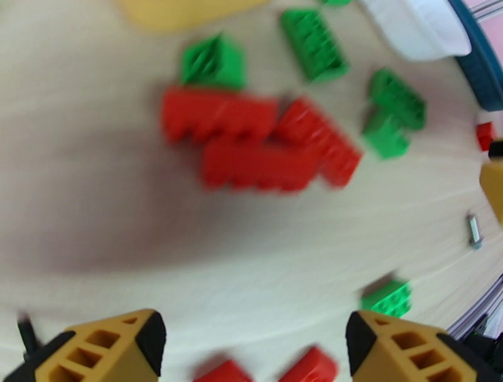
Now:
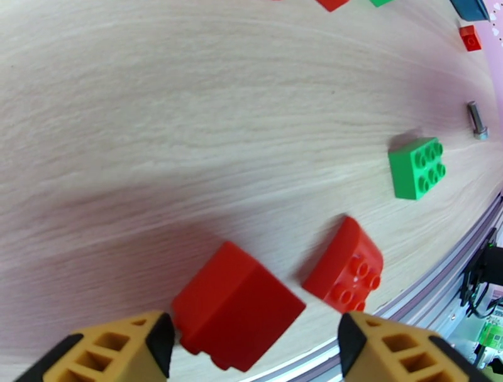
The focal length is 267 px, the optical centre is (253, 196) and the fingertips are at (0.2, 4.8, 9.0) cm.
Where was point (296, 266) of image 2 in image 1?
[268, 378]
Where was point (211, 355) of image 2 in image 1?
out of view
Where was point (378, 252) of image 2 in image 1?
[334, 367]
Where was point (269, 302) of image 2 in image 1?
out of view
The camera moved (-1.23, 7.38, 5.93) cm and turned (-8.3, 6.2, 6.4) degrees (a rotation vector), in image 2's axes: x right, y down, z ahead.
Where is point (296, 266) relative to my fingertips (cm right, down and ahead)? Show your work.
In image 1: (268, 378)
Lens distortion: too large to triangulate
Depth by eye ≈ 13.1 cm
Right of the camera = (x - centre x) × depth / focal length = (296 - 253) × 13.1 / 267 = 2.1 cm
Down from the camera = (y - centre y) × depth / focal length = (266 - 196) × 13.1 / 267 = 3.4 cm
Offset = (right, down, depth) - fingertips = (2.1, 3.4, 13.1) - (0.2, 4.8, 9.0) = (1.9, -1.4, 4.1) cm
Is that point where the fingertips would close? no
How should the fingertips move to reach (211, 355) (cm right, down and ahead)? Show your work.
In image 1: out of view, so can't triangulate
Depth by eye ≈ 8.2 cm
Right of the camera ≈ -1.5 cm
Down from the camera ≈ 5.8 cm
Offset = (right, down, depth) - fingertips = (-1.5, 5.8, 8.2) - (0.2, 4.8, 9.0) = (-1.7, 1.0, -0.8) cm
Is that point where the fingertips would close? yes
